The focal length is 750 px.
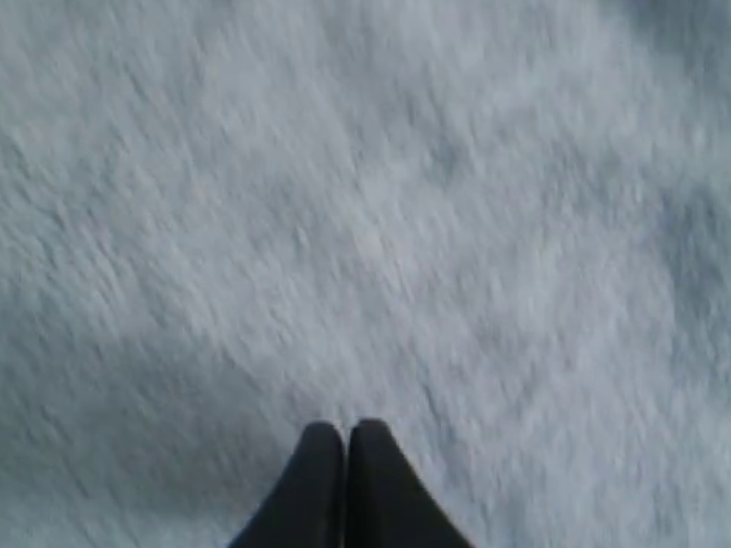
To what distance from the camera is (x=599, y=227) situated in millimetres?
141

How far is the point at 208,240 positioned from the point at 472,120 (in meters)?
0.053

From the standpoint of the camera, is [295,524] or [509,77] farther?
[509,77]

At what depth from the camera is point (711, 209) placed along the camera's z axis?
0.466ft

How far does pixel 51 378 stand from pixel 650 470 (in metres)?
0.110

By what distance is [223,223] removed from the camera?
138mm

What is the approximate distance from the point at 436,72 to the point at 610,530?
9.0 cm

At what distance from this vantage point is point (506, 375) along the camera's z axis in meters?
0.140

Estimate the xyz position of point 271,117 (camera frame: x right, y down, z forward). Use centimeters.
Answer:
(-1.7, -2.9, 13.9)

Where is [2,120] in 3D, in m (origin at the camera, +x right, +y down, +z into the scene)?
(-0.065, -0.028, 0.137)

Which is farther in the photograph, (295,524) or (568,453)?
(568,453)

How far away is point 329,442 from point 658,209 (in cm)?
7.7

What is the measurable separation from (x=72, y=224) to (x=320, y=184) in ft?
0.148

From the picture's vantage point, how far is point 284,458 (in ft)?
0.453

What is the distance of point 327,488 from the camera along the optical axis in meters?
0.093

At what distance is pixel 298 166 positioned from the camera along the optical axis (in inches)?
5.46

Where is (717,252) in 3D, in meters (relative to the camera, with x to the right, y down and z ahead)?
(0.065, -0.004, 0.142)

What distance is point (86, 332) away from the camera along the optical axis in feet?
0.446

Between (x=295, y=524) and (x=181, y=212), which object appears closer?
(x=295, y=524)

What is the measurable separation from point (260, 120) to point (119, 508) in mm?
75

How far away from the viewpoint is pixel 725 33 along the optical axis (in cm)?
14.2
